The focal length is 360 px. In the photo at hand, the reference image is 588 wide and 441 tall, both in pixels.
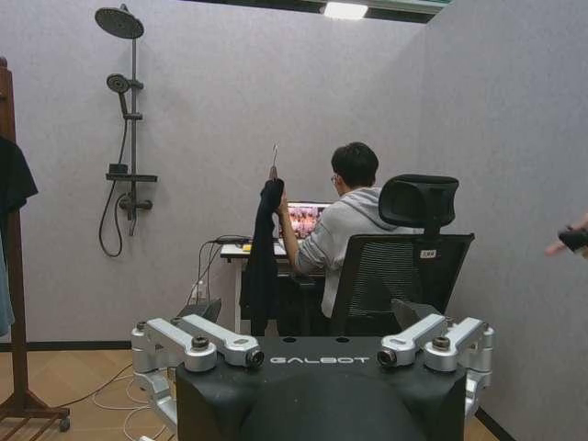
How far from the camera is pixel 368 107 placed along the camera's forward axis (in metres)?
2.314

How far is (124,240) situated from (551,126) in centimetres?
224.7

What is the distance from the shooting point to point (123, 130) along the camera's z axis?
7.091ft

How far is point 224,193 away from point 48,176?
1052 millimetres

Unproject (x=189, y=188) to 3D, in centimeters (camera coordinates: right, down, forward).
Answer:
(-62.3, -21.1, 223.9)

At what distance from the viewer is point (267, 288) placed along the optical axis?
1.334 meters

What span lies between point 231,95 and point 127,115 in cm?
62.5

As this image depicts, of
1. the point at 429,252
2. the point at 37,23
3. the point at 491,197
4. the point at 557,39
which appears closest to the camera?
the point at 429,252

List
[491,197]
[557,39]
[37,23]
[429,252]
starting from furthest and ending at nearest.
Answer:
[37,23]
[491,197]
[557,39]
[429,252]

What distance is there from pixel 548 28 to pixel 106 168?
2292mm

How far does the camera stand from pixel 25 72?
2.075 m

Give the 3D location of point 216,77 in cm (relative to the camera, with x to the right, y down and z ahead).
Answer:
(-44.9, -88.7, 219.2)

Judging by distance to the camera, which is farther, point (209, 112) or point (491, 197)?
point (209, 112)

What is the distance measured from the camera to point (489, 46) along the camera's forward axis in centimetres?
170.5

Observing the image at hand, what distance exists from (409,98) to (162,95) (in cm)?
156.0

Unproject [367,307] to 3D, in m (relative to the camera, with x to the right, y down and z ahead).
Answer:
(0.272, 0.295, 1.251)

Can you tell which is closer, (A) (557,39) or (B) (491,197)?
(A) (557,39)

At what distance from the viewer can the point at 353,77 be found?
2.283 m

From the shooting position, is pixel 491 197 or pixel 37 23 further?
pixel 37 23

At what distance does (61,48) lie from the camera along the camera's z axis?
6.827 ft

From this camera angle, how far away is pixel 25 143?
2104 mm

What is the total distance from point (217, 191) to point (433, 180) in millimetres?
1504

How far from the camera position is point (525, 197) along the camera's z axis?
1455 millimetres
